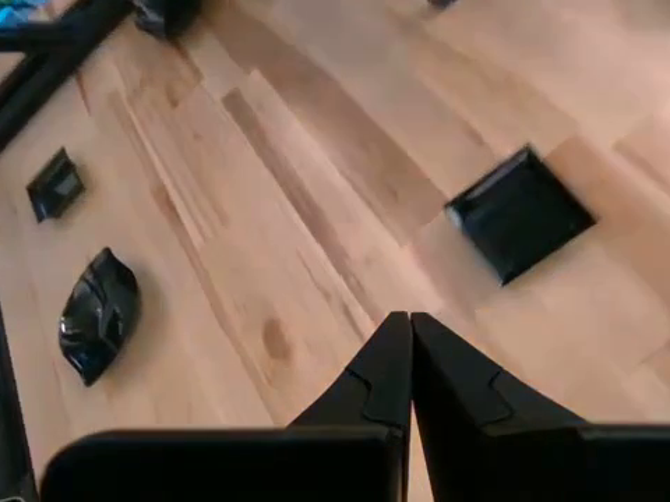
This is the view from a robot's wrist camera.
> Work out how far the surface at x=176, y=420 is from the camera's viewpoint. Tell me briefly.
The depth is 34.2 centimeters.
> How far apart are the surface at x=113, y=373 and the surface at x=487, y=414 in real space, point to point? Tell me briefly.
~39.2 centimeters
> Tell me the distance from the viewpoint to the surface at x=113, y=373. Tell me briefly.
About 38.6 centimeters from the camera.
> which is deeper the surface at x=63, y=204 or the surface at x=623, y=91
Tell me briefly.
The surface at x=63, y=204 is further.
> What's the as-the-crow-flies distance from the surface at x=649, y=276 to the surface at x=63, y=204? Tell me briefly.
Approximately 50.8 centimeters.
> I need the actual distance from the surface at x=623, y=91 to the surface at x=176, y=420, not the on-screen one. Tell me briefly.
I'd say 37.1 centimeters.
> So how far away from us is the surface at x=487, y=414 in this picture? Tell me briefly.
About 5.9 centimeters.
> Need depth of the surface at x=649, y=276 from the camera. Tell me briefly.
I'd say 22.2 centimeters.
